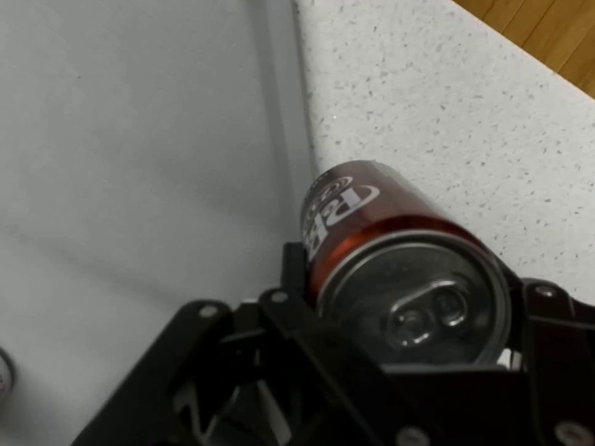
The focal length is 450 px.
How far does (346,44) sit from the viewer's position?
0.219 metres

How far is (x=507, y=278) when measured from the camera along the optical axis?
5.53 inches

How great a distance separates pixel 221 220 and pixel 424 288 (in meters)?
0.142

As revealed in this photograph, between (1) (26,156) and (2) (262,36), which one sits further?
(1) (26,156)

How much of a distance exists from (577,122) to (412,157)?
8.9 cm

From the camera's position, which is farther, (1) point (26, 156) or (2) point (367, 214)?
(1) point (26, 156)

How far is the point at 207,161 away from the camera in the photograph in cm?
23.8

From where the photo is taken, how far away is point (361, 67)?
223 mm

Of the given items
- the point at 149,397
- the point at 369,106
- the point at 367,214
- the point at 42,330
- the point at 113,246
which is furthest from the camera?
the point at 42,330

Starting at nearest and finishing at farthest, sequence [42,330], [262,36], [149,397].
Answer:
[149,397] → [262,36] → [42,330]

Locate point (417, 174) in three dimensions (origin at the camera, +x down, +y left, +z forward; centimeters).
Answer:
(-2.6, -6.6, 24.8)

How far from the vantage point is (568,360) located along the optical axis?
8.7 cm

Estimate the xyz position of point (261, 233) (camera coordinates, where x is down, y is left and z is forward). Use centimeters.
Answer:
(0.6, 2.0, 25.6)

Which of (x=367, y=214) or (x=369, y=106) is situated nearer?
(x=367, y=214)

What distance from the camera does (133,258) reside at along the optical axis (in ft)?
0.851

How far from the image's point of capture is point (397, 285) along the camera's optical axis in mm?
137

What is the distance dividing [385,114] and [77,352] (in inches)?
9.23

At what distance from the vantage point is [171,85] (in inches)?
8.71

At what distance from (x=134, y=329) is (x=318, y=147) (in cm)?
15.8

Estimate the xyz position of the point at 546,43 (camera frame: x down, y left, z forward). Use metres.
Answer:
(-0.406, -0.561, 1.012)

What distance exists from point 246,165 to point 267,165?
0.011m

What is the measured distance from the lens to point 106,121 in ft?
0.745
